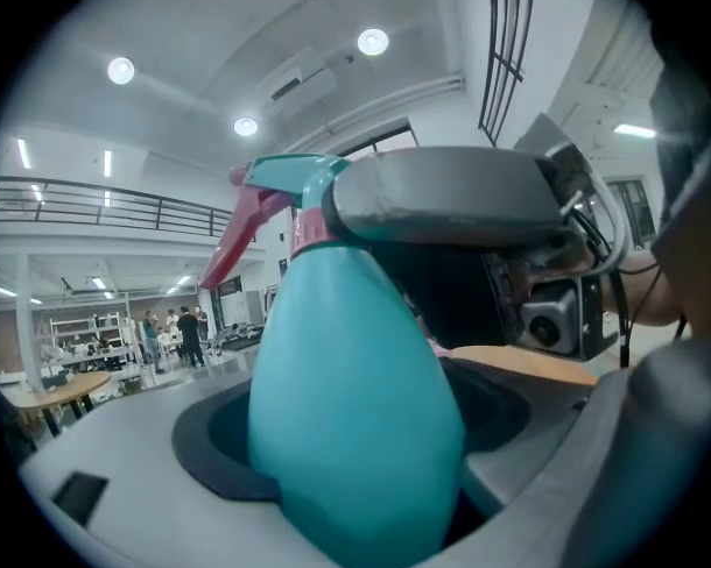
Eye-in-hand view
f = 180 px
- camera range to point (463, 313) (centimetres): 7.9
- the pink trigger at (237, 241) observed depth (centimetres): 10.1
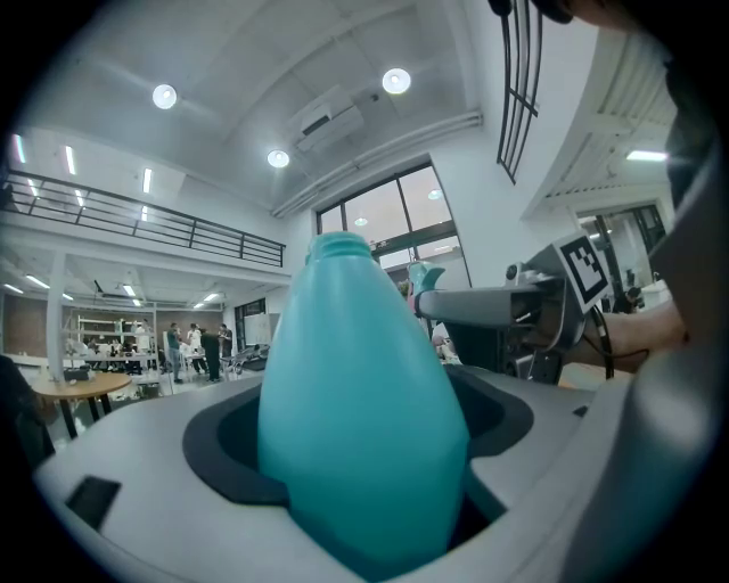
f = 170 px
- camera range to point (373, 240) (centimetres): 407.1
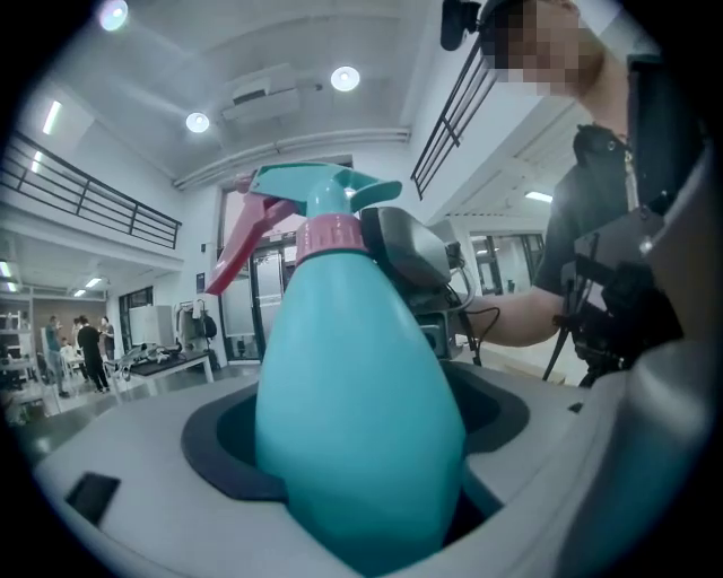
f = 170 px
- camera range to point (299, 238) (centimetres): 8.2
